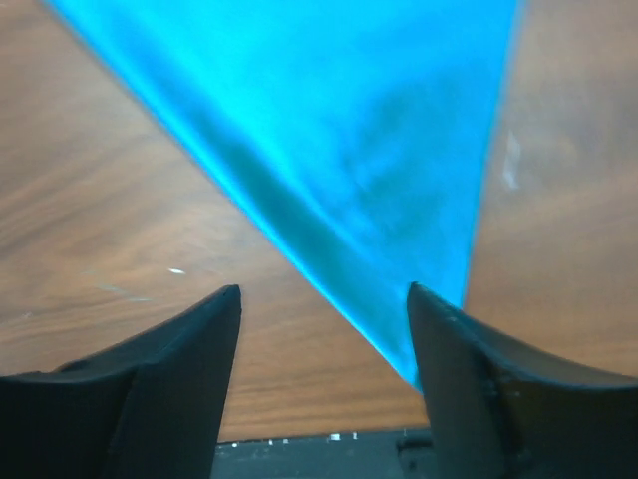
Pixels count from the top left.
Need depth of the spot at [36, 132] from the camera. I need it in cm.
23.6 centimeters from the camera.
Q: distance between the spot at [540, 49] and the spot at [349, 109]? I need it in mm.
Just about 89 millimeters.
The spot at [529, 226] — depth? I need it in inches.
Somewhere near 8.1 inches.
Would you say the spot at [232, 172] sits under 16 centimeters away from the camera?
nope
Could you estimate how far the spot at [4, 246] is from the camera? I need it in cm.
Estimated at 28.2 centimeters.
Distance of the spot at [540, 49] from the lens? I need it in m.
0.171 meters.
